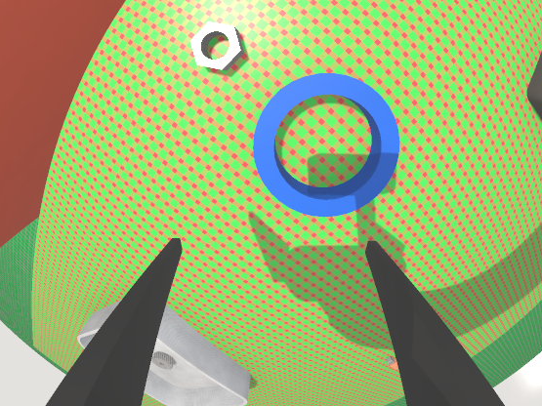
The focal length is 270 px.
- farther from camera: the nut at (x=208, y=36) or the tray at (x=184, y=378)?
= tray
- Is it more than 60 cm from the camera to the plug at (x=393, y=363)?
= Nope
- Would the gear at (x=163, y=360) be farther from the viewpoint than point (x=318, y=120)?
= Yep
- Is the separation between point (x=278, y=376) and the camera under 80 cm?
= Yep
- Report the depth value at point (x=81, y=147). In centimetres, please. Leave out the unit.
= 20.9
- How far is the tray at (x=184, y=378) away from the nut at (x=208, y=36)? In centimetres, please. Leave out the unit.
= 48.5
